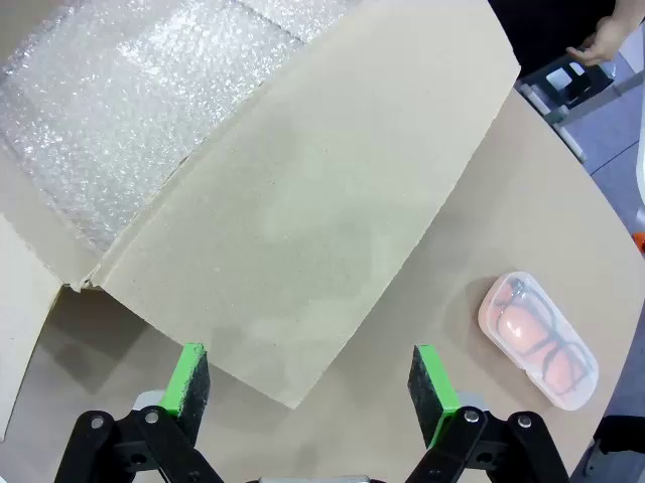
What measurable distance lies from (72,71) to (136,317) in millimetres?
200

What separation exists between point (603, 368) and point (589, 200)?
187mm

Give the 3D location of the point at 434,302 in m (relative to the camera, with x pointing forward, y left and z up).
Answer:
(0.265, -0.084, -0.041)

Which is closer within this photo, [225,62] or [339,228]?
[339,228]

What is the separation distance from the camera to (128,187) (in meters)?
0.221

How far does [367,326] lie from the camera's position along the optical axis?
25.3 cm

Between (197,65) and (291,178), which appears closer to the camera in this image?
(291,178)

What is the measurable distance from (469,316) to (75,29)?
40.7cm

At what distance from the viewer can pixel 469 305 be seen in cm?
27.1

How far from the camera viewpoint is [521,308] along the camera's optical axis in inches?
11.02

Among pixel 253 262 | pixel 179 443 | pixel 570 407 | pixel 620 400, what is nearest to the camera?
pixel 179 443

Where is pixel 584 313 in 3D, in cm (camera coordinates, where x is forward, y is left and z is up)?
(29.9, -26.4, -6.6)

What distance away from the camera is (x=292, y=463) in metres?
0.233

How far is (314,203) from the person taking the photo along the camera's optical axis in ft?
0.572

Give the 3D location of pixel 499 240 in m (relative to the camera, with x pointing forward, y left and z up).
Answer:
(0.281, -0.147, 0.006)

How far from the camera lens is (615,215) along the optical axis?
32.2 centimetres

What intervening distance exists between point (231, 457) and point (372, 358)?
12.6 cm

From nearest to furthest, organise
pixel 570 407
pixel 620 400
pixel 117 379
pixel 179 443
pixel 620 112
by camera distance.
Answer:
pixel 179 443 → pixel 117 379 → pixel 570 407 → pixel 620 400 → pixel 620 112

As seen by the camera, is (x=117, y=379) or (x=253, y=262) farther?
(x=117, y=379)

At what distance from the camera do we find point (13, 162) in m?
0.196

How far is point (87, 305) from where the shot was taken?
0.708ft

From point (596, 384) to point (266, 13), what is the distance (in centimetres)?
48.7

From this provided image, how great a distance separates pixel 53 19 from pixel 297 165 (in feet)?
0.910
